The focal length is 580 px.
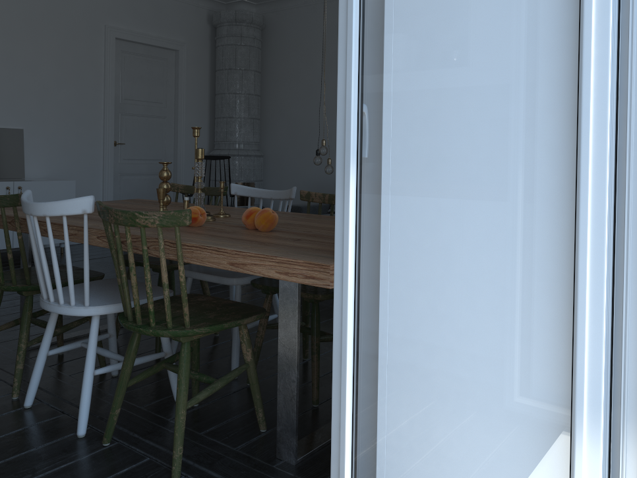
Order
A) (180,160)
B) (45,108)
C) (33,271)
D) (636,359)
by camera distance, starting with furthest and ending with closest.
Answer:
(180,160) > (45,108) > (33,271) > (636,359)

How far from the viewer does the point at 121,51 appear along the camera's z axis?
263 inches

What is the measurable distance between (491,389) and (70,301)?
15.4m

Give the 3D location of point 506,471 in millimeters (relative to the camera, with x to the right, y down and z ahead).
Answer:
(4719, 5778, 15415)

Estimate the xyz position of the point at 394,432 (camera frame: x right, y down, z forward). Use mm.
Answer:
(1934, 4864, 15449)

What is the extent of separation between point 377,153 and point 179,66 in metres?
9.75

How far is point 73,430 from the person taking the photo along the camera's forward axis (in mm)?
2180

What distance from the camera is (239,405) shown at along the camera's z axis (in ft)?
7.88

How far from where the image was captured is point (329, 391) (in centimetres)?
255

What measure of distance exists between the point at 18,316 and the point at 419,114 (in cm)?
1420

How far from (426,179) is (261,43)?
9662 millimetres

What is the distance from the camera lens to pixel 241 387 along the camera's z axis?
2.58 metres

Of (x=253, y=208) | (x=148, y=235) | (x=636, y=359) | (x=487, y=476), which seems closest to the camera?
(x=636, y=359)

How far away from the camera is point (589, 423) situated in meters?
1.02

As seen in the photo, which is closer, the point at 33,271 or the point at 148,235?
the point at 148,235

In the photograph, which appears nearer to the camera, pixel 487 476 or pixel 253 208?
pixel 253 208

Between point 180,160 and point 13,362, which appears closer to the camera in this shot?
point 13,362

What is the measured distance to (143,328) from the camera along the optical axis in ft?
6.14

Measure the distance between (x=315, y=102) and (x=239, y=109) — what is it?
1.00 meters

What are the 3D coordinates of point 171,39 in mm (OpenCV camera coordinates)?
(-1859, -2507, 7107)

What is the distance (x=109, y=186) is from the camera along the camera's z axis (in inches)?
263

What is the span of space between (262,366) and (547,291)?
1503 centimetres

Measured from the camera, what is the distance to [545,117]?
1623 centimetres
